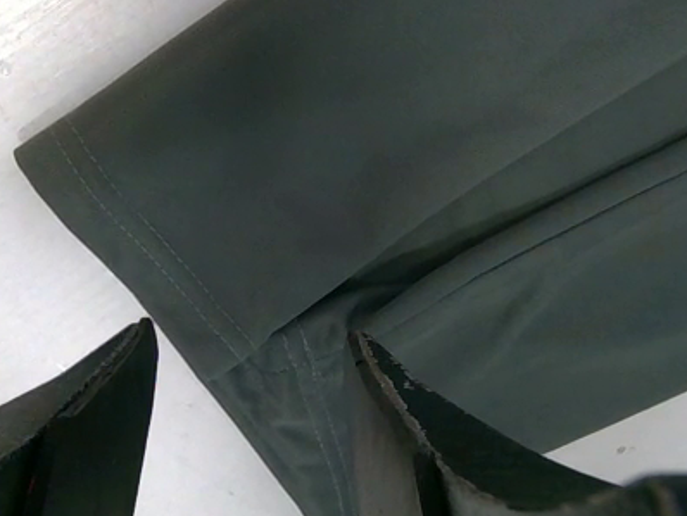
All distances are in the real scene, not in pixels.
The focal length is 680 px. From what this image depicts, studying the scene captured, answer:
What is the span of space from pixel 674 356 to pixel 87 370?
0.807 ft

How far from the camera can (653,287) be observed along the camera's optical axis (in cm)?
26.7

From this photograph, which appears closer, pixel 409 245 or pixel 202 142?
pixel 202 142

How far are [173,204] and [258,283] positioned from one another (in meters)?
0.038

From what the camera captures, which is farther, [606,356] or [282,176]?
[606,356]

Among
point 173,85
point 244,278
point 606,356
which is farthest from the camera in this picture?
point 606,356

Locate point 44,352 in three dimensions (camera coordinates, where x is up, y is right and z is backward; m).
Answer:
(-0.034, -0.106, -0.230)

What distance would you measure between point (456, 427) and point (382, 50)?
0.146m

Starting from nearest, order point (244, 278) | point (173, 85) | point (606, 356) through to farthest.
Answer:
point (173, 85) < point (244, 278) < point (606, 356)

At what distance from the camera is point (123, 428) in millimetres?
117

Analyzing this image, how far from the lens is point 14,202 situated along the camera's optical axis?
0.206m

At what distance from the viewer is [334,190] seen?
8.73 inches

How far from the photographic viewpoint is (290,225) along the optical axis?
0.221m

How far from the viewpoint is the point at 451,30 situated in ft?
0.702

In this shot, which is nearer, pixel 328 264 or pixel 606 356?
pixel 328 264

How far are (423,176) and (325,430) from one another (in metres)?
0.101

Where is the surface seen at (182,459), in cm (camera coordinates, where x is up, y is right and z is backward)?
(-8.1, -6.5, -26.4)

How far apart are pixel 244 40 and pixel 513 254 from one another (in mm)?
116

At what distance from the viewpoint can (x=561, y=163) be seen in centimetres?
24.3

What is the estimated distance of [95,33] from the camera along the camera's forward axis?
19.2cm

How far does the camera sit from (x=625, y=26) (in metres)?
0.224

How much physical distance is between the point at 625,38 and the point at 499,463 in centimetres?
18.8

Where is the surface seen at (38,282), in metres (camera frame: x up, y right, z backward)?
(-0.008, -0.103, -0.219)
